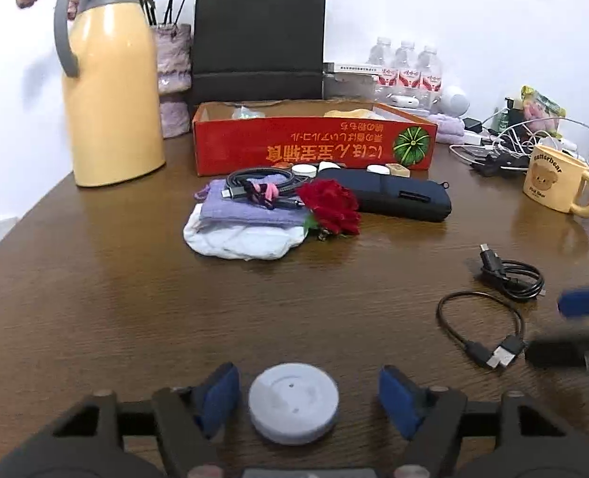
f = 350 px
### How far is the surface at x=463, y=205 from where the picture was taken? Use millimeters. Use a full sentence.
The camera is separated from the surface at x=463, y=205 by 374 mm.

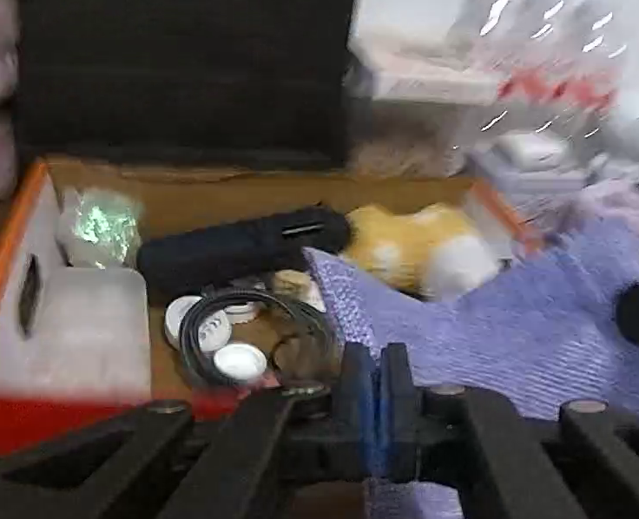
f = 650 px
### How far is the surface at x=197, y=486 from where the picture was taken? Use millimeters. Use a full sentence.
The camera is separated from the surface at x=197, y=486 by 75 mm.

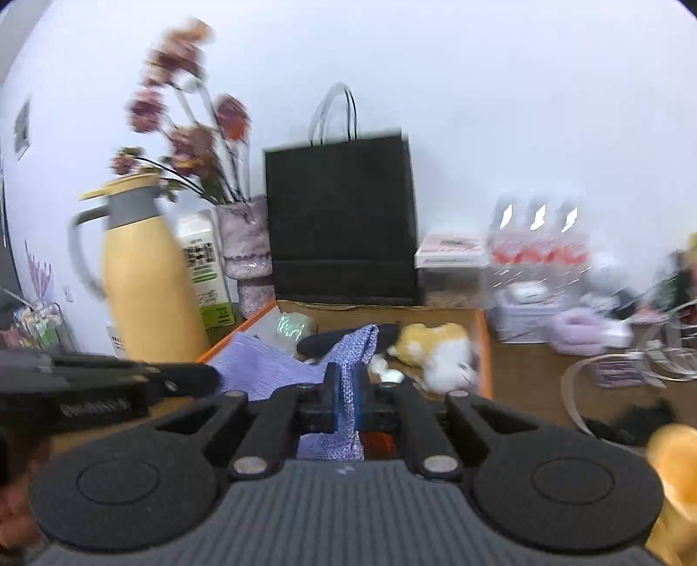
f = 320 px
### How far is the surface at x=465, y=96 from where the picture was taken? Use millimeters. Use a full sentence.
The camera is separated from the surface at x=465, y=96 by 463 mm.

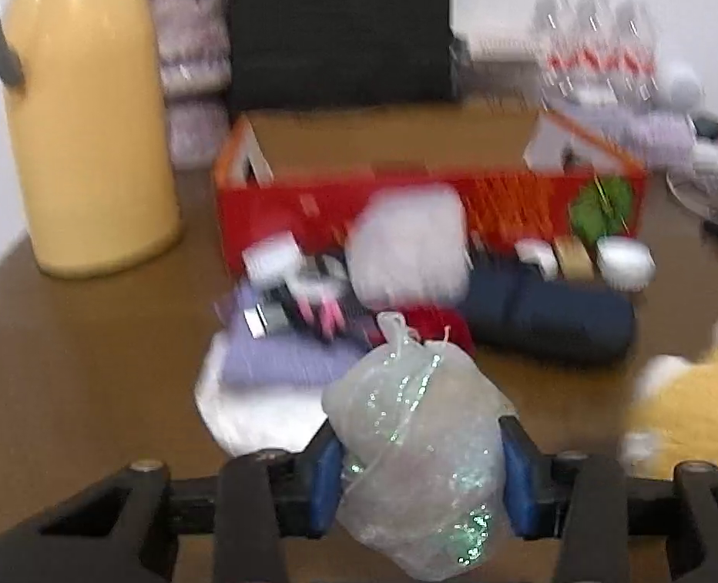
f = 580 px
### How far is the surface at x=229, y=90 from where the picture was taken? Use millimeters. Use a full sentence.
The camera is separated from the surface at x=229, y=90 by 625 mm.

